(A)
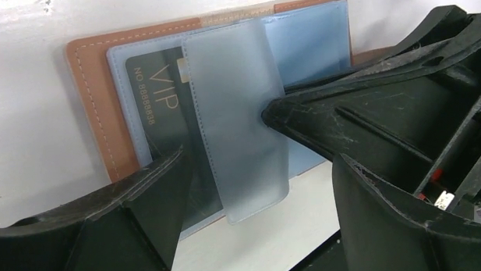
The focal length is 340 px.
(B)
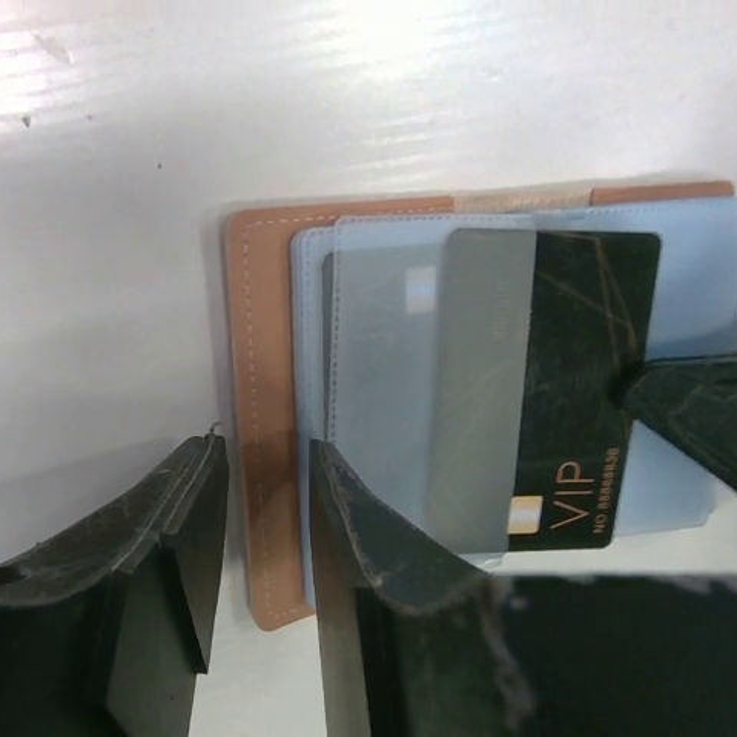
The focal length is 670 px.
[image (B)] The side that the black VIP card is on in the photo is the right.
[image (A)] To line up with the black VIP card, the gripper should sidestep left.
